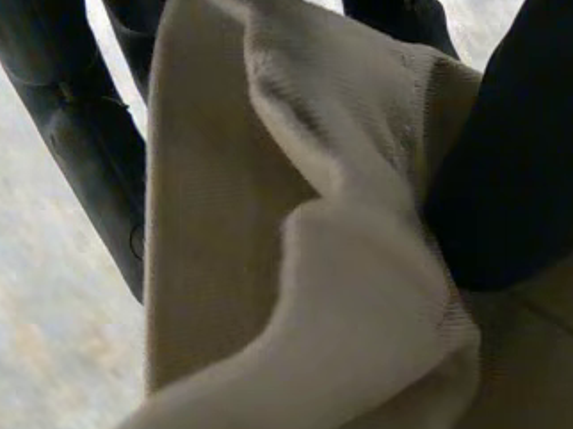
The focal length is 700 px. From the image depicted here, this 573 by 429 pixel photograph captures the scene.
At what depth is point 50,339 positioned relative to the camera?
67.2 centimetres

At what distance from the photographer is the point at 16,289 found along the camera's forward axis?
67.9 centimetres

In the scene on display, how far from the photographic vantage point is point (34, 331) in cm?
67.2

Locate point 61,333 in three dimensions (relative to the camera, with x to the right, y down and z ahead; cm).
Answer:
(-21.1, 11.4, 67.4)

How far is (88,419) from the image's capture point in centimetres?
65.7

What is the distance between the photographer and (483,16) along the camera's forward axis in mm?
812

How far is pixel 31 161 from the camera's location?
71.0 cm

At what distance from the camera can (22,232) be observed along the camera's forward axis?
0.693m

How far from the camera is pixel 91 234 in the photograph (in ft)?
2.298

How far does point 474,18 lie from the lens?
809 mm
